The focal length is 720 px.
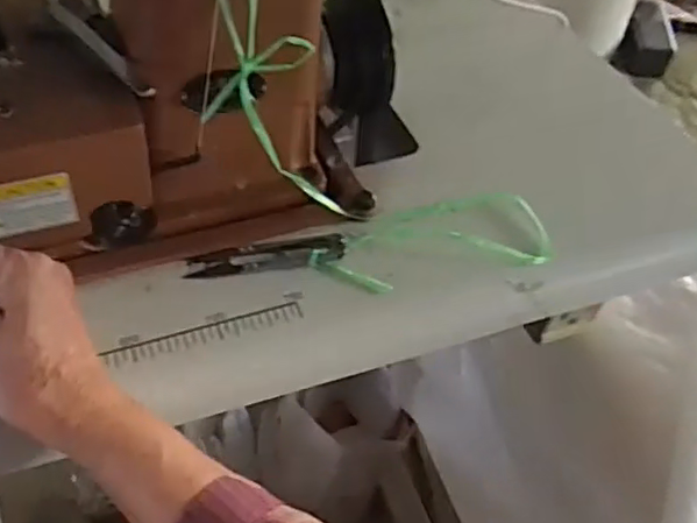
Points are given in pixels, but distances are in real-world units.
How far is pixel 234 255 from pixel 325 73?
137mm

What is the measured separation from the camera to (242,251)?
0.45 meters

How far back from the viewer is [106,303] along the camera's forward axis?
418mm

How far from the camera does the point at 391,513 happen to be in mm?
1001

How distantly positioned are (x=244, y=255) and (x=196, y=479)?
16.2cm

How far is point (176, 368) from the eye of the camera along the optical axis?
40.0 cm

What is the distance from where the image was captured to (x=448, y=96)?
613 millimetres

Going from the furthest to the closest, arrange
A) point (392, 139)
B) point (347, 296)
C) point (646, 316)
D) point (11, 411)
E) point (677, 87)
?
1. point (677, 87)
2. point (646, 316)
3. point (392, 139)
4. point (347, 296)
5. point (11, 411)

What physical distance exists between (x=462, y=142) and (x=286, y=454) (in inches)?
22.00

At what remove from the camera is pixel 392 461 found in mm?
1004

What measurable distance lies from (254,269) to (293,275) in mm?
25

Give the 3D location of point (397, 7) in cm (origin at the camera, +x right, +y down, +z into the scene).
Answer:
(4.4, -23.5, 67.4)

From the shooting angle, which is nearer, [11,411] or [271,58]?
[11,411]

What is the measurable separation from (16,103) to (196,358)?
0.577 ft

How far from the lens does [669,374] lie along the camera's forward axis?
0.66m

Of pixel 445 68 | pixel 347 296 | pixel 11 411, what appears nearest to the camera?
pixel 11 411

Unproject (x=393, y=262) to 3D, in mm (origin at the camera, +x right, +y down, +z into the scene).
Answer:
(28, 1, 461)

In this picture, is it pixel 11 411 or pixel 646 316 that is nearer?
pixel 11 411

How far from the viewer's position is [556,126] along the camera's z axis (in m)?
0.58

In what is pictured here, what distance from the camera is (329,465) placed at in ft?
2.89

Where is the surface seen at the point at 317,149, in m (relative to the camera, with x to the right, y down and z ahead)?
(-0.022, -0.077, 0.497)

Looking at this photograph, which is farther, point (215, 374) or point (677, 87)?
point (677, 87)

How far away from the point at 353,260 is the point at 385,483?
62.8 centimetres
